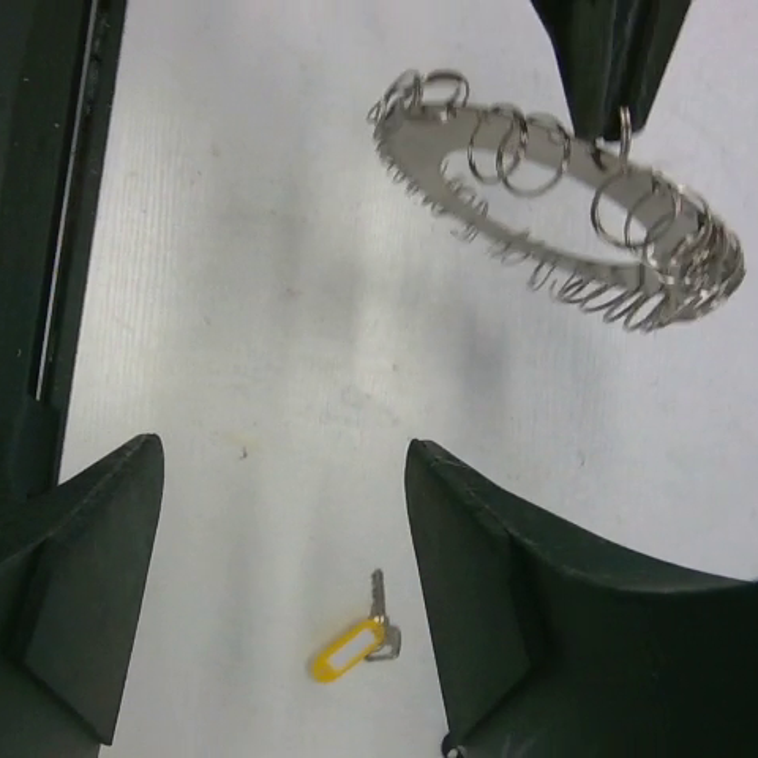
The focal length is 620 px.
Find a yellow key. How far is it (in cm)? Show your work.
Location: (367, 635)
Opposite edges: (313, 676), (382, 624)
Size in the image = √((382 − 313)² + (676 − 624)²) = 86 px
Physical size ≈ 4.9 cm
Distance = focal length × physical size ÷ size in the image = 620 × 4.9 ÷ 86 = 35.3 cm
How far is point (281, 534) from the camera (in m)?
0.371
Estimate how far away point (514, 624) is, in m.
0.080
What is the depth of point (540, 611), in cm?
7.3
